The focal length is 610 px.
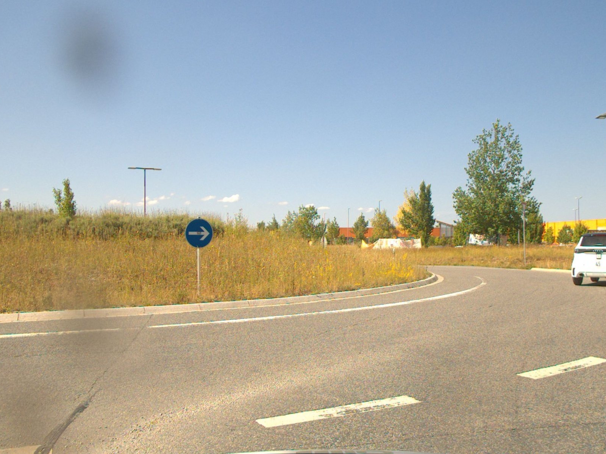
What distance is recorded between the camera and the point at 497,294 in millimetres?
13907

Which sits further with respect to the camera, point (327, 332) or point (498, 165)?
point (498, 165)

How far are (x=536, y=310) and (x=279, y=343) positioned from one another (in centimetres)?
544

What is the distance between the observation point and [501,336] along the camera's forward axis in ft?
27.4

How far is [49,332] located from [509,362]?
20.9 feet

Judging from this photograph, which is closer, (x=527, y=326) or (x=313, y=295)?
(x=527, y=326)

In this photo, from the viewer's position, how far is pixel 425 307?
38.1 ft

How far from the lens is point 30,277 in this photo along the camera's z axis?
43.2 ft

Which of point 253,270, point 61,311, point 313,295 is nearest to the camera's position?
point 61,311

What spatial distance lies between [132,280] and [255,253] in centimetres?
415

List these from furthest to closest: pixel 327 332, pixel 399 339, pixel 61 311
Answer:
pixel 61 311 > pixel 327 332 > pixel 399 339

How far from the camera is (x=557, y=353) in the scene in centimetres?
719

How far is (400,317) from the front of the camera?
403 inches

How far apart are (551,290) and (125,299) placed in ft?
33.2

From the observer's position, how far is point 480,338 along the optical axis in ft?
27.0

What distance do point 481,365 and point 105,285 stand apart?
906cm

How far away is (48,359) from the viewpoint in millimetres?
7087

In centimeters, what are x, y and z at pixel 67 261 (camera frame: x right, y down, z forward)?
(-548, 77, 1431)

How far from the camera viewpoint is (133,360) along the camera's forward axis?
6993 millimetres

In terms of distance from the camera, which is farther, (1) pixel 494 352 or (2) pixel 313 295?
(2) pixel 313 295

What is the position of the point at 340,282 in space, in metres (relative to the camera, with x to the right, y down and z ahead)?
(0.88, 1.23, 14.30)

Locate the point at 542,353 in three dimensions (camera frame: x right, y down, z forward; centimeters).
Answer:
(287, 144, 728)

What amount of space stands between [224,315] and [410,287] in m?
6.66
